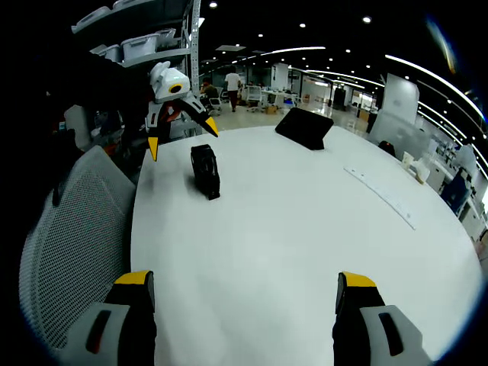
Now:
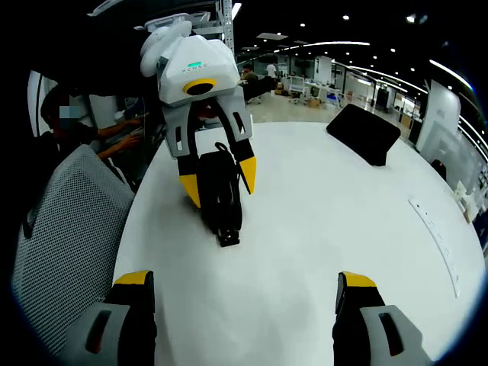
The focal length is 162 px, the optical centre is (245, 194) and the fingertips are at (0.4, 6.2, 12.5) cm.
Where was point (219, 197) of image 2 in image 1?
[207, 165]
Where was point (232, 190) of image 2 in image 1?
[213, 164]
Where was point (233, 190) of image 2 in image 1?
[214, 164]
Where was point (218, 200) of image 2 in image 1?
[206, 167]
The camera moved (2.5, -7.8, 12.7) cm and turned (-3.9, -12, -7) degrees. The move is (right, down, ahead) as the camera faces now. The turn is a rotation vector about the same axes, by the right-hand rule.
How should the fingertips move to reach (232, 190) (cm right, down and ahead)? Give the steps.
Same point in image 1: (213, 164)
Lens distortion: small
Without the rotation = (213, 164) rotated by (3.9, 12, 7) degrees = (252, 151)
Disparity in y = 151 - 190 = -39 px
Pixels from centre = 151 - 194 = -43 px
Depth = (focal length * move down - pixels from centre * move ahead) / disparity = (162 * (-7.8) - (-43) * 12.7) / (-39) = (-1263.6 - (-546.1)) / (-39) = -717.5 / (-39) = 18.4 cm
Right of the camera = (x - centre x) * depth / focal length = (232 - 245) * 18.4 / 162 = -1.5 cm
Down from the camera = (y - centre y) * depth / focal length = (190 - 194) * 18.4 / 162 = -0.5 cm
Offset = (right, down, depth) - fingertips = (-1.5, -0.5, 18.4) - (0.4, 6.2, 12.5) = (-1.9, -6.7, 5.9) cm
If I closed now, would that point be between the fingertips? no
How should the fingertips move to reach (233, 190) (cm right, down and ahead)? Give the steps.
Same point in image 1: (214, 164)
Lens distortion: small
Without the rotation = (214, 164) rotated by (3.9, 12, 7) degrees = (253, 151)
Disparity in y = 151 - 190 = -39 px
Pixels from centre = 151 - 194 = -43 px
Depth = (focal length * move down - pixels from centre * move ahead) / disparity = (162 * (-7.8) - (-43) * 12.7) / (-39) = (-1263.6 - (-546.1)) / (-39) = -717.5 / (-39) = 18.4 cm
Right of the camera = (x - centre x) * depth / focal length = (233 - 245) * 18.4 / 162 = -1.4 cm
Down from the camera = (y - centre y) * depth / focal length = (190 - 194) * 18.4 / 162 = -0.5 cm
Offset = (right, down, depth) - fingertips = (-1.4, -0.5, 18.4) - (0.4, 6.2, 12.5) = (-1.8, -6.7, 5.9) cm
If I closed now, would that point be between the fingertips? no
